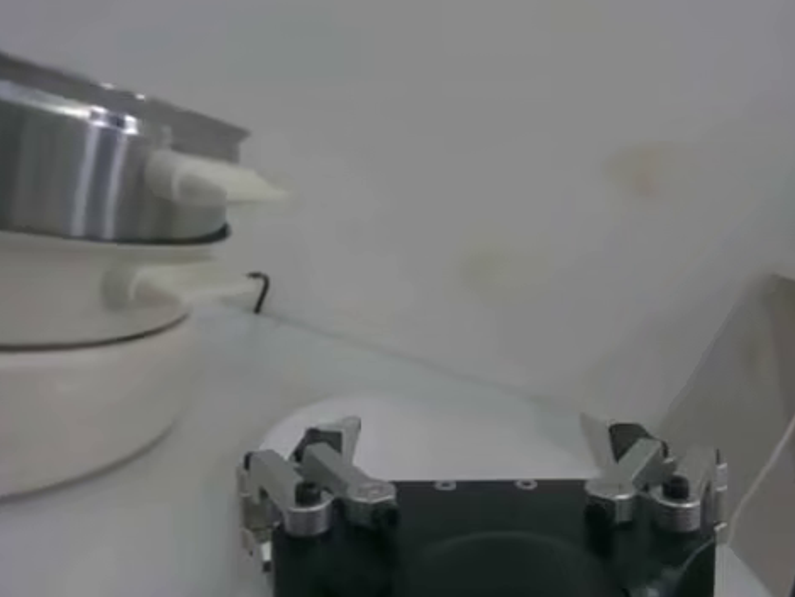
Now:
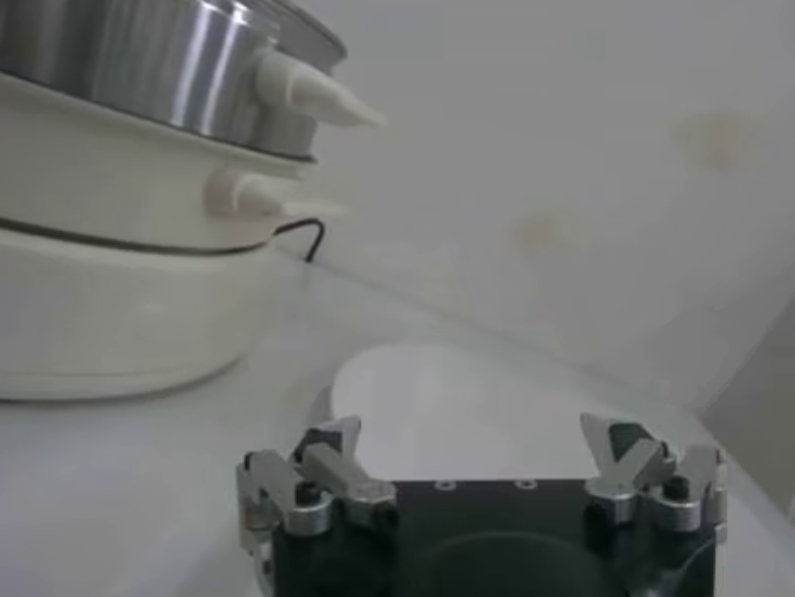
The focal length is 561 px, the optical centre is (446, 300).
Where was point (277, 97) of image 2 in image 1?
[167, 195]
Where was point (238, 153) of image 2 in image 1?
[136, 249]
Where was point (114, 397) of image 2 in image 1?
[36, 487]
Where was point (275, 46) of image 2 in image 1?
[169, 146]
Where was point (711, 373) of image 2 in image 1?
[658, 394]
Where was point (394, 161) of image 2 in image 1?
[335, 212]
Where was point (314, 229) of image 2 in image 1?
[259, 283]
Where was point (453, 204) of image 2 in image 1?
[395, 248]
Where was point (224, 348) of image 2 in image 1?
[150, 425]
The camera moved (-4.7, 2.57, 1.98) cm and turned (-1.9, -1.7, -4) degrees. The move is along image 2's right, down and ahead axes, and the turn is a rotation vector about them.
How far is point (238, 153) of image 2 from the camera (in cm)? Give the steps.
Match in image 1: (136, 249)
Lens distortion: small
With the camera's turn undone = (136, 249) rotated by (1.9, 1.7, 4) degrees = (161, 210)
Shift in x = 161 - 238 = -77 px
Pixels from centre = 161 - 446 = -285 px
Depth = (focal length * move right - pixels from centre * move ahead) / shift = (561 * (-4.7) - (-285) * 1.98) / (-77) = (-2636.7 - (-564.3)) / (-77) = -2072.4 / (-77) = 26.9 cm
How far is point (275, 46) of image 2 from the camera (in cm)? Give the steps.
Match in image 1: (169, 146)
Lens distortion: small
With the camera's turn undone = (169, 146) rotated by (1.9, 1.7, 4) degrees = (199, 110)
Shift in x = 199 - 275 = -76 px
Pixels from centre = 199 - 446 = -247 px
Depth = (focal length * move right - pixels from centre * move ahead) / shift = (561 * (-4.7) - (-247) * 1.98) / (-76) = (-2636.7 - (-489.06)) / (-76) = -2147.64 / (-76) = 28.3 cm
